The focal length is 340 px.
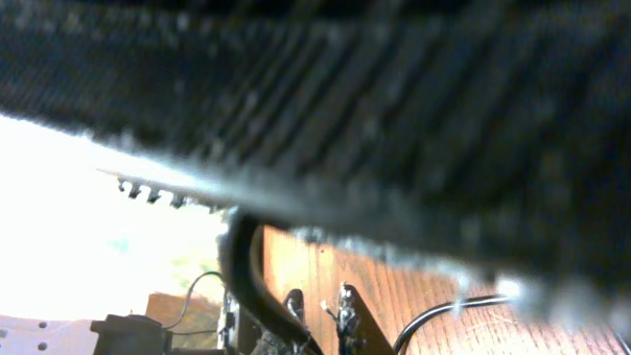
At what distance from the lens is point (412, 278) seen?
21.5 cm

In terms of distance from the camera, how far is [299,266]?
0.35m

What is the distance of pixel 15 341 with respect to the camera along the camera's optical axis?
268 mm

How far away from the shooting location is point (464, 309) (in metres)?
0.18

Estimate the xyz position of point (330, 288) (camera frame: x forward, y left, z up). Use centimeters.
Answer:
(29.0, -1.3, -9.5)

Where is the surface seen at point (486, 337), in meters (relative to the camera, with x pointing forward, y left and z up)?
(0.163, -0.083, -0.078)

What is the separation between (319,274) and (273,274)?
0.11 m

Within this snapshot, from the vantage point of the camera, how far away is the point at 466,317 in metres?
0.17

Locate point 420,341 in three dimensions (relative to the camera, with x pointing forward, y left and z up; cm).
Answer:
(19.6, -6.1, -9.5)

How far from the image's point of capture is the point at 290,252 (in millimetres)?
375

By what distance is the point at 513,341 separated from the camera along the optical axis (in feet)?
0.50

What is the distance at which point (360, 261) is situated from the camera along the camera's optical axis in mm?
263

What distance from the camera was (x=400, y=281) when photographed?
222 millimetres
